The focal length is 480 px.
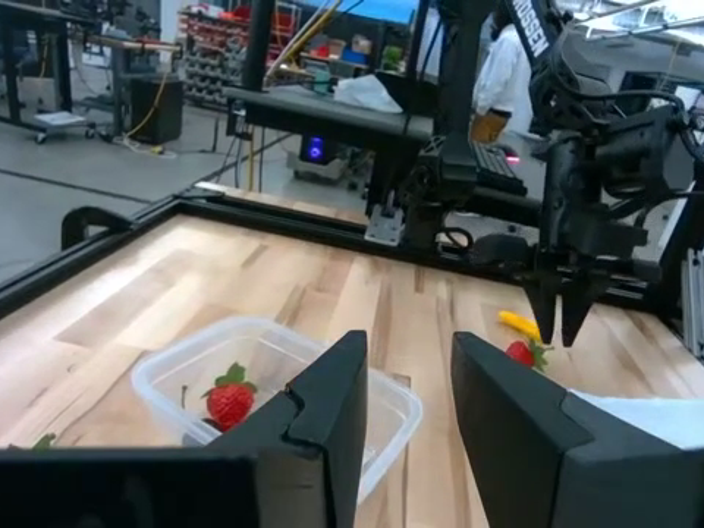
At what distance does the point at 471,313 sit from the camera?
0.582 meters

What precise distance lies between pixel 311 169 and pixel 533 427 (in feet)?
11.391

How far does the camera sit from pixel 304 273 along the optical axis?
0.599 meters

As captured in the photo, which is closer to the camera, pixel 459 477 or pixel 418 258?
pixel 459 477

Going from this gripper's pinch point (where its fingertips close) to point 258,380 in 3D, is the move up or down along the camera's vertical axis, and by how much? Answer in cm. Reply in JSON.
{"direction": "down", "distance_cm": 7.4}

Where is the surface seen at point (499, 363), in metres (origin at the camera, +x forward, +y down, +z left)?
(0.086, 0.018, -0.027)

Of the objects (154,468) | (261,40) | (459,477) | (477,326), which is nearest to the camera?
(154,468)

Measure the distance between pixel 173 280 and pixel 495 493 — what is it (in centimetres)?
49.1

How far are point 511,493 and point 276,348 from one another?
1.055 feet

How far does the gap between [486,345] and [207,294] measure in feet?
1.476

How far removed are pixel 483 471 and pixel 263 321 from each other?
31.6 cm

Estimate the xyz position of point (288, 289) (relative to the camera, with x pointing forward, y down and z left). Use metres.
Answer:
(0.550, 0.030, 0.073)

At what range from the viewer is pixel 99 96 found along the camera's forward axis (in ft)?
12.332

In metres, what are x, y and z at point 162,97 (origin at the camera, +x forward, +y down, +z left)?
(3.494, -1.211, 1.379)

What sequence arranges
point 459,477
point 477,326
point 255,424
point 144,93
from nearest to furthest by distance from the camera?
point 255,424 < point 459,477 < point 477,326 < point 144,93

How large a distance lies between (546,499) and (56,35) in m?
4.240

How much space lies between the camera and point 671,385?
20.61 inches

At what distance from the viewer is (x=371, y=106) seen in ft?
2.757

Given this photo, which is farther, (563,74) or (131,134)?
(131,134)

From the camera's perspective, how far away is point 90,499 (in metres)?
0.036

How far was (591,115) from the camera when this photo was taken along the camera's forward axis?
1.367ft

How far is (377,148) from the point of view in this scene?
0.748 m

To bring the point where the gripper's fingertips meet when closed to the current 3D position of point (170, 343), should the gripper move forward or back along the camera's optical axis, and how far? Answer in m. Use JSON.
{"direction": "forward", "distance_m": 0.311}

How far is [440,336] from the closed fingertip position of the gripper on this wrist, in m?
0.423

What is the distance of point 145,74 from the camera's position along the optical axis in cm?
350.7

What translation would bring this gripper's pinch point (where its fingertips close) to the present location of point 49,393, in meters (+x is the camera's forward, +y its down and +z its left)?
(0.234, 0.073, 0.230)

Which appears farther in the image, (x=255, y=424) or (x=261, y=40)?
(x=261, y=40)
